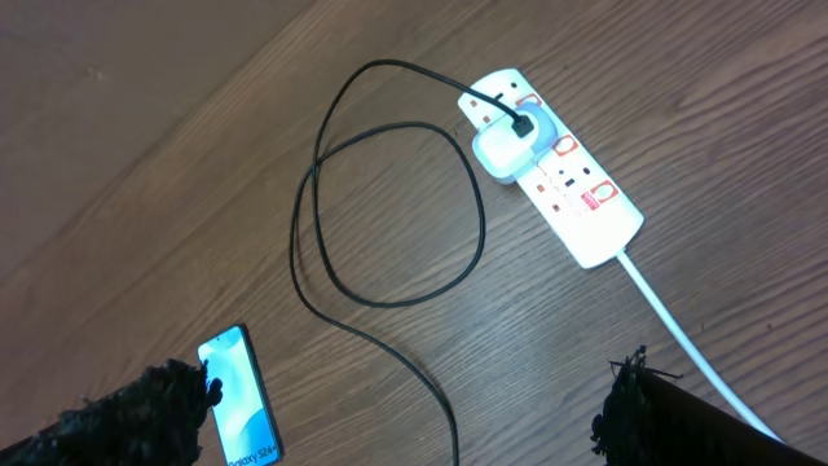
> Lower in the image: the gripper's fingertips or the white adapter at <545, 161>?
The gripper's fingertips.
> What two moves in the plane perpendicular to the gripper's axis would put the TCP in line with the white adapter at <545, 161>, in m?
0.119m right and 0.028m down.
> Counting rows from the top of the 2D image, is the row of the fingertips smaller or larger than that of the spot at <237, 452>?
Smaller.
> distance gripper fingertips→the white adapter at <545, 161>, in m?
0.321m.
